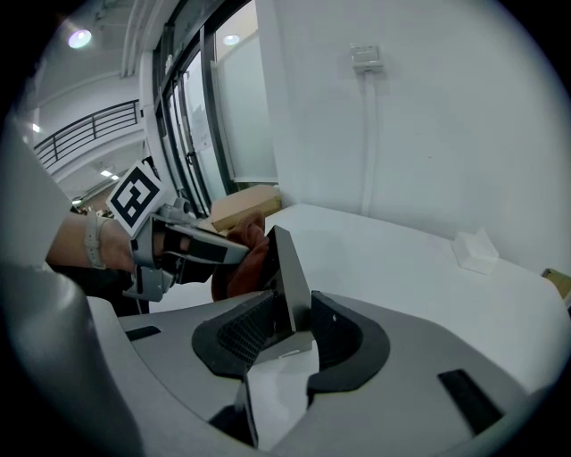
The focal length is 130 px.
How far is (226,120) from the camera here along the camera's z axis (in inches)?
38.45

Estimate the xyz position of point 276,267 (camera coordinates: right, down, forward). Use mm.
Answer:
(-14, 41, 128)

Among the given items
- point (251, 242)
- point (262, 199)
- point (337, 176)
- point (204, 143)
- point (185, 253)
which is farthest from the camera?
point (204, 143)

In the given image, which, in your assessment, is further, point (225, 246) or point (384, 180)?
point (384, 180)

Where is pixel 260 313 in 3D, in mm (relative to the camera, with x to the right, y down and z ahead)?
(-20, 62, 83)

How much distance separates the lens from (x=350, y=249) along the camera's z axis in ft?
1.014

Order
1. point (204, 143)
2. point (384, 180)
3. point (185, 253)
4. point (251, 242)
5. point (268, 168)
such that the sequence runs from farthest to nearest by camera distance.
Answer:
point (204, 143)
point (268, 168)
point (384, 180)
point (251, 242)
point (185, 253)

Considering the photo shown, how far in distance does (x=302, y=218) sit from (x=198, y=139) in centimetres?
166.4

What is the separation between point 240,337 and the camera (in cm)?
6.2

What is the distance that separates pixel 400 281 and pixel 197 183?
221.4cm

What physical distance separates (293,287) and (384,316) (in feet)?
0.242

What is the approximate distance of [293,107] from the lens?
392 mm

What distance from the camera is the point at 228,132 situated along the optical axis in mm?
1035

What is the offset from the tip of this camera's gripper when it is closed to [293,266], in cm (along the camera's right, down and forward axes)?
(1.0, -1.2, 2.4)

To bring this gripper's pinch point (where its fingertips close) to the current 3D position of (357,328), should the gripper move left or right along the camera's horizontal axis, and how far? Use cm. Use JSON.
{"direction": "right", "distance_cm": 4.1}

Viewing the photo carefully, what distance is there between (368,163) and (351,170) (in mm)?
58

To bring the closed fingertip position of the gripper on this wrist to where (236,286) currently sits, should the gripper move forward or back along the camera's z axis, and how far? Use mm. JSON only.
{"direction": "forward", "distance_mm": 34}

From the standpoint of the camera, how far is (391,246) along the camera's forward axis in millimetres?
289

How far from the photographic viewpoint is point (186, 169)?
1652 mm

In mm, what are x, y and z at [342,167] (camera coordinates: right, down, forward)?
(176, -197, 419)

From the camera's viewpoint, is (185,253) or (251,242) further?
(251,242)

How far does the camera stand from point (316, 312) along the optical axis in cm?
9.3

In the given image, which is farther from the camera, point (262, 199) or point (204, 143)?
point (204, 143)

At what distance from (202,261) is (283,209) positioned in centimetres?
42.4

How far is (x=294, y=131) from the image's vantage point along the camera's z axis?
43.8 centimetres

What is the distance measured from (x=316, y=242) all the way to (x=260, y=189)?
381mm

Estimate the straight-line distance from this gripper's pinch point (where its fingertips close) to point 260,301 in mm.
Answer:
24
